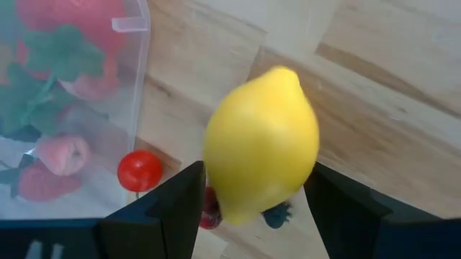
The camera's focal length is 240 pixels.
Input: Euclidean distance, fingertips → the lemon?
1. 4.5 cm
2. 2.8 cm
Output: 2
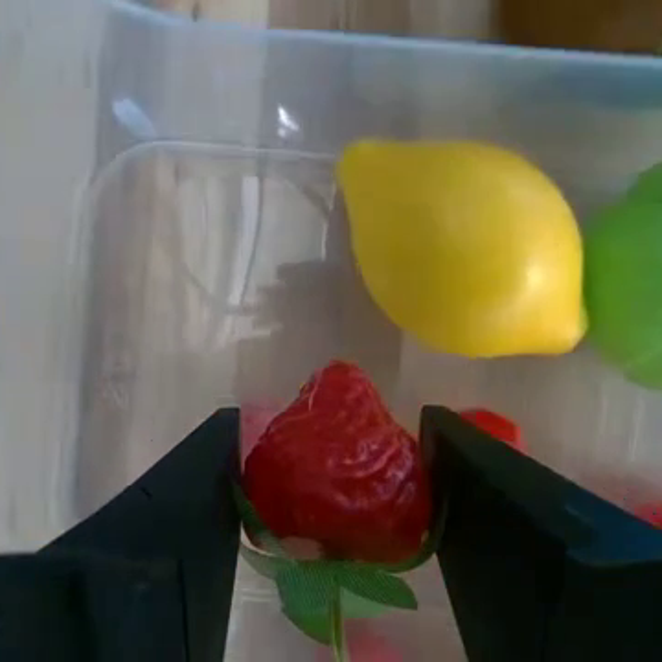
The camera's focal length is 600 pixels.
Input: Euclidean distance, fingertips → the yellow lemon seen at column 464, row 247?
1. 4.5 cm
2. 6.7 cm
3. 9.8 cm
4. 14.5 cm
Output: 1
